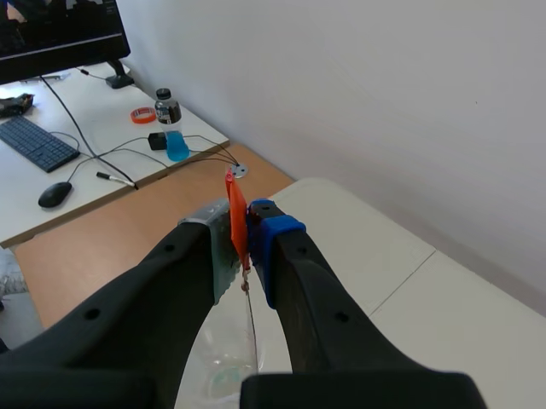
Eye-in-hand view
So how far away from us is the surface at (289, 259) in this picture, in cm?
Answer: 8.7 cm
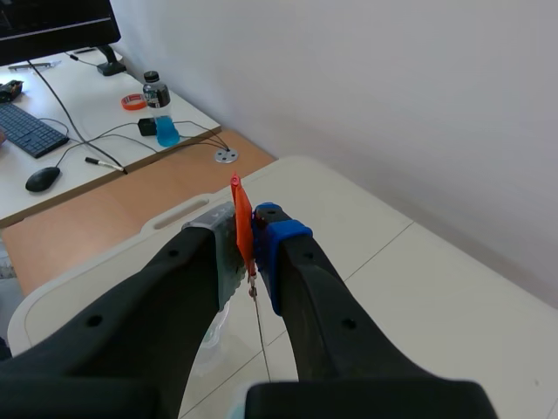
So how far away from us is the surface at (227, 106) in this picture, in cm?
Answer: 110.9 cm
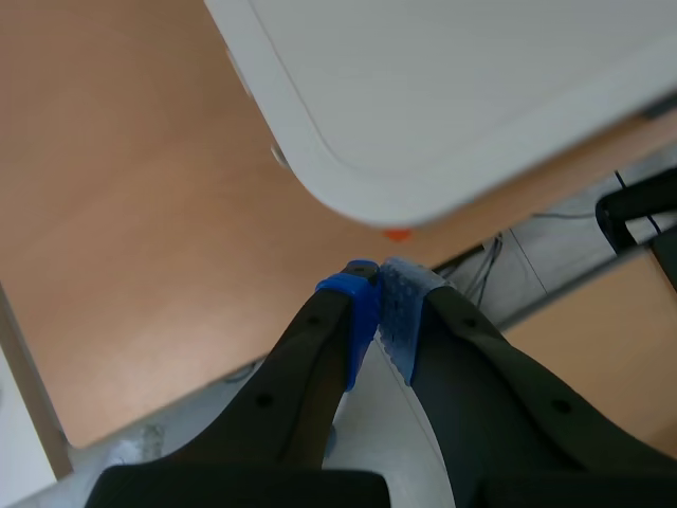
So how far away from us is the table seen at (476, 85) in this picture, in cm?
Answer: 19.1 cm
